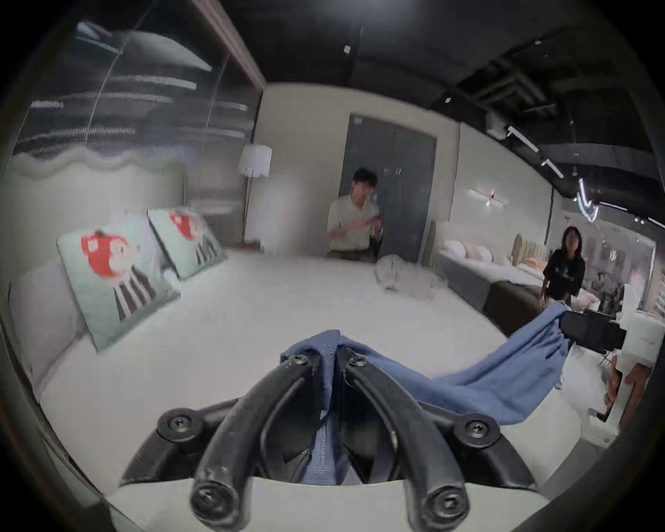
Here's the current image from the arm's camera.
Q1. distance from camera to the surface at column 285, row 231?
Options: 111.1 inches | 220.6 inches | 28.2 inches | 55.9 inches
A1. 111.1 inches

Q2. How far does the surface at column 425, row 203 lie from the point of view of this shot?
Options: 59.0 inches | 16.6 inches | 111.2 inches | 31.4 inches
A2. 111.2 inches

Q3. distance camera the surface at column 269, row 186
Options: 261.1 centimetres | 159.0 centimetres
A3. 261.1 centimetres

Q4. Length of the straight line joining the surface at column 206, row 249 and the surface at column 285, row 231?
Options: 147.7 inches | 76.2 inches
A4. 76.2 inches

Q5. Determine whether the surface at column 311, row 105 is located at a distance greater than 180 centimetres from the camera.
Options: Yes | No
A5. Yes

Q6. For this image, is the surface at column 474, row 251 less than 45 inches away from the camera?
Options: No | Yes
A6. No

